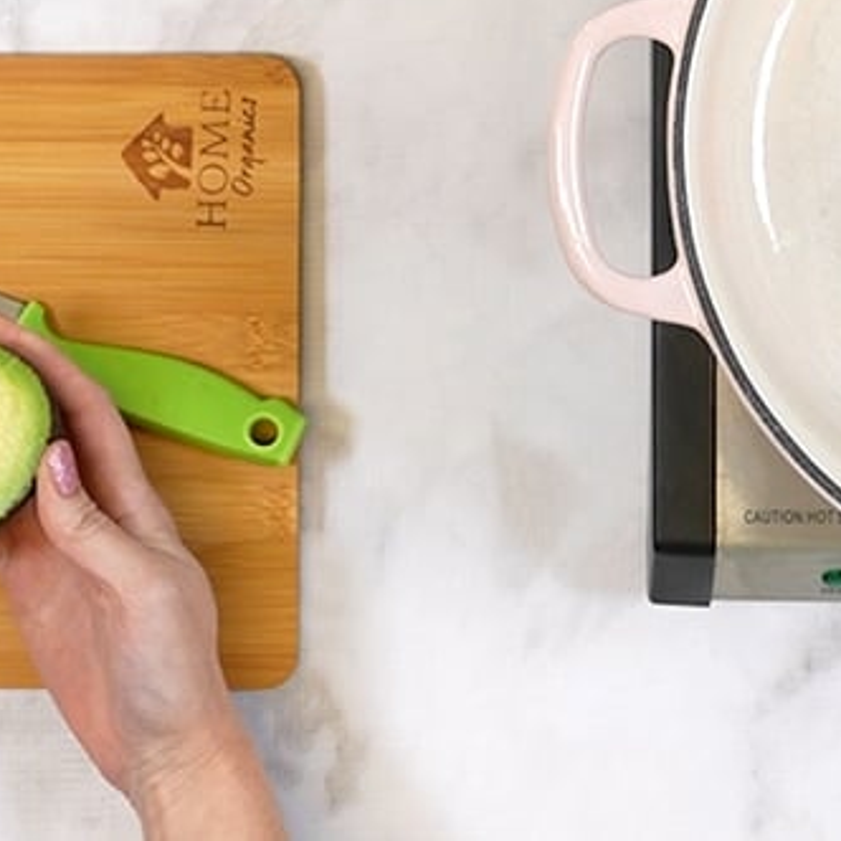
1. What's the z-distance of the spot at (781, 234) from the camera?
approx. 1102 millimeters
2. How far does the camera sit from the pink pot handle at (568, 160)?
approx. 1091 millimeters
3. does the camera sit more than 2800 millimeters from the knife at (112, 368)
nope
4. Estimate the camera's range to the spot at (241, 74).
approx. 1195 millimeters
